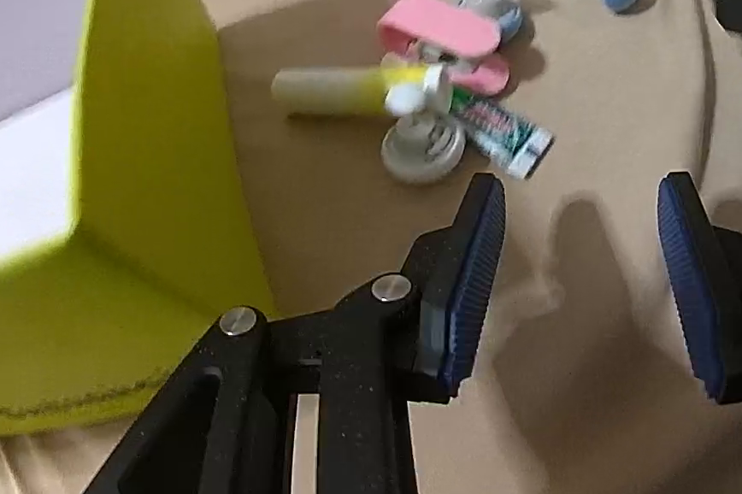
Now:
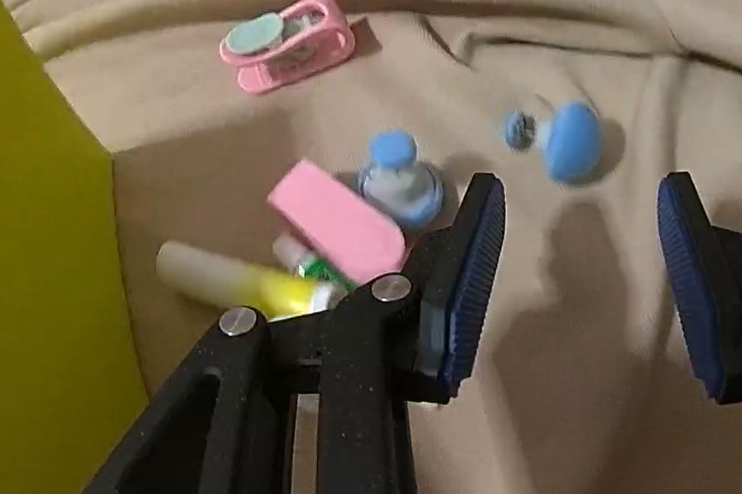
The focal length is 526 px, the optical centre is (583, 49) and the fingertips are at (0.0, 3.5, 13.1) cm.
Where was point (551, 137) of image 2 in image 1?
out of view
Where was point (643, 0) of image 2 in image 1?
out of view
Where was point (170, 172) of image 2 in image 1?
[274, 35]
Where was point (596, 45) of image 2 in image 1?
out of view
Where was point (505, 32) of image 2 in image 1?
out of view
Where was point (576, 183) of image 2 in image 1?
[623, 13]
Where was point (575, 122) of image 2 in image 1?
out of view
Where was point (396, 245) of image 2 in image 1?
[496, 37]
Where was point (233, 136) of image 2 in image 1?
[332, 2]
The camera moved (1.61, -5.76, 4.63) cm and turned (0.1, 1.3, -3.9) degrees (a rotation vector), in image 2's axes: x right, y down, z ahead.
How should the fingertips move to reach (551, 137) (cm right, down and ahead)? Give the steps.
Match in image 1: out of view, so can't triangulate
Estimated depth ≈ 16.0 cm
Right of the camera = (x − centre x) × depth ÷ focal length = (551 − 583) × 16.0 ÷ 526 = -1.0 cm
Down from the camera = (y − centre y) × depth ÷ focal length = (137 − 49) × 16.0 ÷ 526 = 2.7 cm
From the fingertips = (right, down, depth) − fingertips = (-1.0, 2.7, 16.0) − (0.0, 3.5, 13.1) = (-1.0, -0.8, 2.9) cm
Between the fingers? no
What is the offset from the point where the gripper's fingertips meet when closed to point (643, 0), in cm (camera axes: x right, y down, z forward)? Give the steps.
Match in image 1: out of view, so can't triangulate
Estimated depth ≈ 19.8 cm
Right of the camera = (x − centre x) × depth ÷ focal length = (643 − 583) × 19.8 ÷ 526 = 2.3 cm
Down from the camera = (y − centre y) × depth ÷ focal length = (0 − 49) × 19.8 ÷ 526 = -1.8 cm
From the fingertips = (right, down, depth) − fingertips = (2.3, -1.8, 19.8) − (0.0, 3.5, 13.1) = (2.3, -5.3, 6.7) cm
Between the fingers? no
